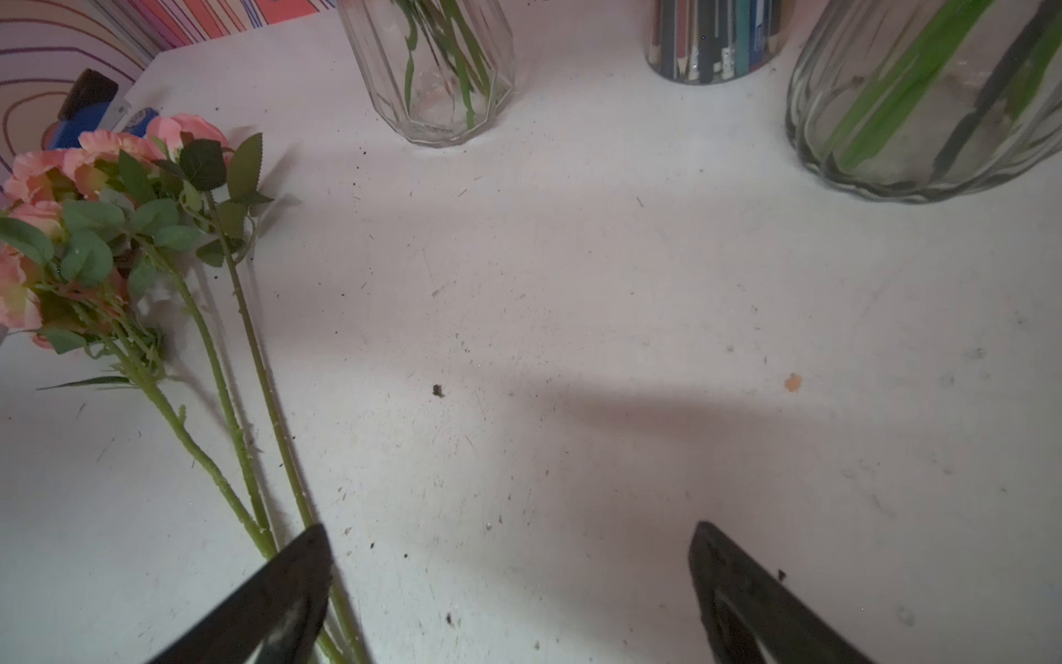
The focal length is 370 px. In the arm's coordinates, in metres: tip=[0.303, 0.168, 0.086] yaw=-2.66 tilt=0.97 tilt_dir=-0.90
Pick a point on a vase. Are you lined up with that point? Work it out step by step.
Vase: pixel (923, 114)
Spot straight below the gripper: (561, 543)
Offset right in the picture: about 0.158 m
Offset up in the picture: about 0.140 m
Picture right, in the arm's axes = (cos(yaw), sin(yaw)) = (cos(-2.66), sin(-2.66)) = (-0.886, -0.463)
Picture up, in the arm's axes = (-sin(yaw), cos(yaw)) = (0.463, -0.886)
Move = offset right * picture right + offset up * picture up = 0.158 * (-0.886, -0.463) + 0.140 * (0.463, -0.886) = (-0.075, -0.197) m
Target = tip + move = (0.303, 0.168) + (-0.075, -0.197) = (0.228, -0.029) m
Length of the move = sqrt((-0.075)^2 + (-0.197)^2) = 0.211 m
Lined up (within 0.02 m)? 0.211 >= 0.02, so no
